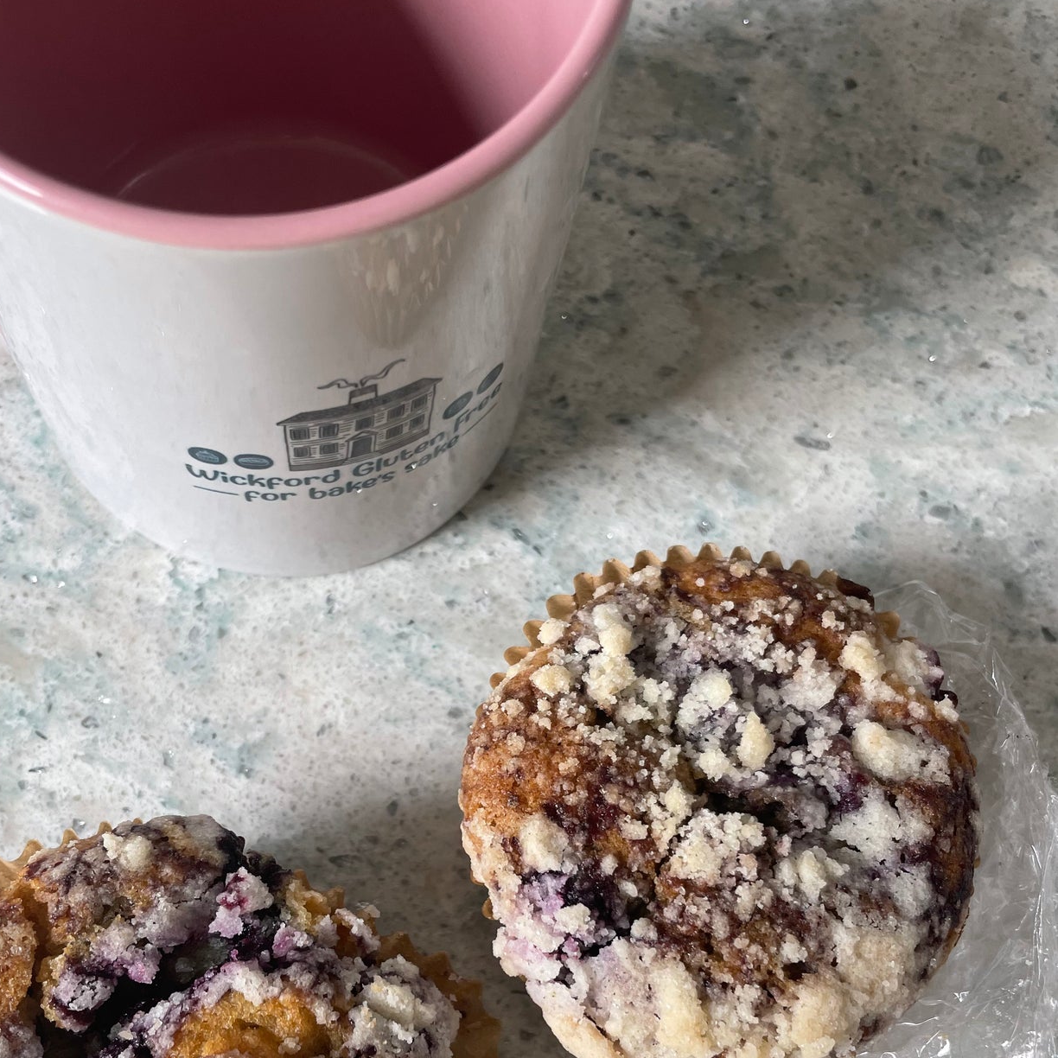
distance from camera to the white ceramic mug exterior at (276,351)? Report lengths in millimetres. 275 mm.
